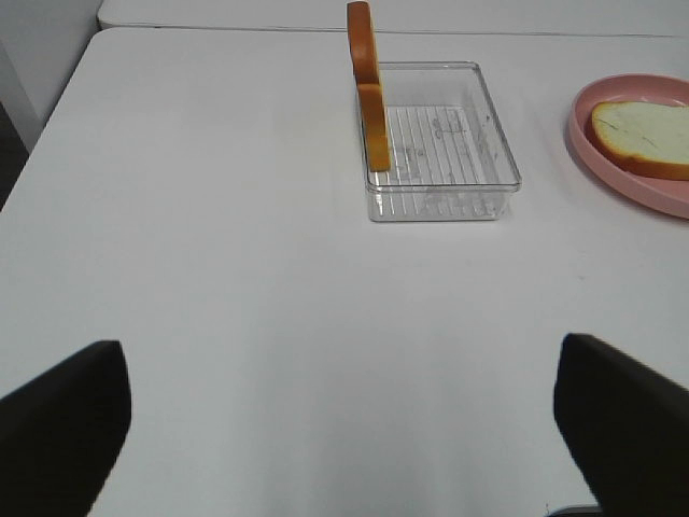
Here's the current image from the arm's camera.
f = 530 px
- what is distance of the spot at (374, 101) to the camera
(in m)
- I'd say 0.463 m.
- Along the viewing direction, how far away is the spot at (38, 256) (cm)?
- Close to 44.3 cm.
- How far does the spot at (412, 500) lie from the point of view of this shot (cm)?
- Somewhere near 33.2 cm.
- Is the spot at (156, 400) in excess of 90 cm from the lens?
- no
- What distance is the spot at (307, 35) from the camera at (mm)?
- I'd estimate 688 mm.
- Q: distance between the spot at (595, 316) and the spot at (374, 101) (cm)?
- It comes to 25.3 cm.
